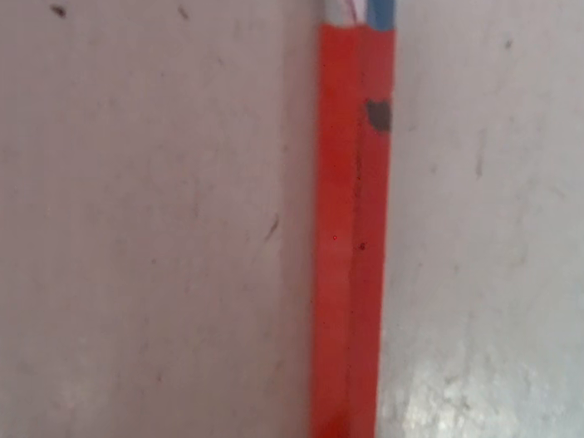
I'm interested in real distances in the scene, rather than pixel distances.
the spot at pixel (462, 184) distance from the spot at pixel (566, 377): 0.039 meters
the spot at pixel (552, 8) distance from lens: 0.081 meters
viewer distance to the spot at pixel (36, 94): 0.079 meters
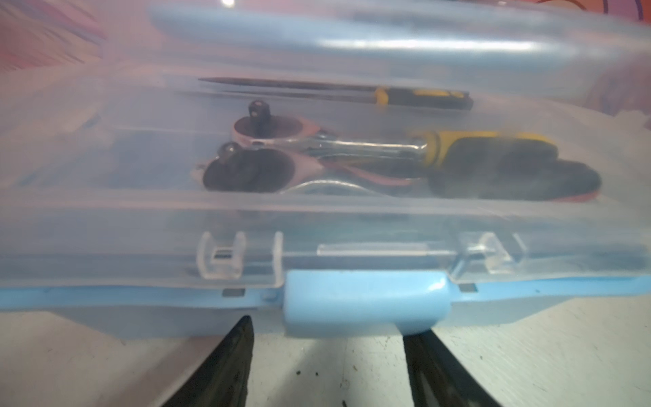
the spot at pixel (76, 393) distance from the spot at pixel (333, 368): 0.121 meters
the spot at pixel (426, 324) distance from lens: 0.069 meters
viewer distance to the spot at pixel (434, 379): 0.071 meters
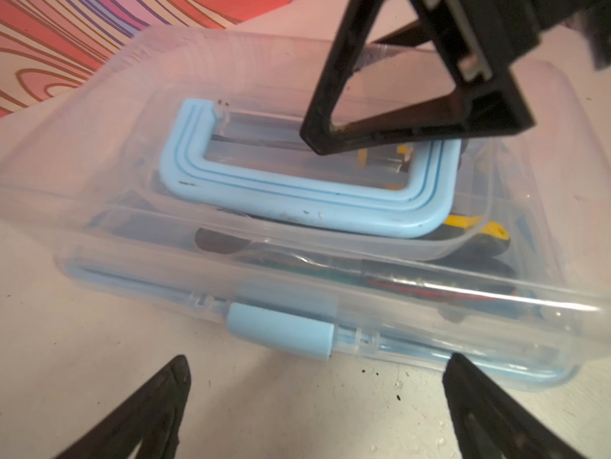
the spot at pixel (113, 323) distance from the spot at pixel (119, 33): 0.400 meters
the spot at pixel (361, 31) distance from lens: 0.076 meters
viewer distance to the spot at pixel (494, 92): 0.072 meters
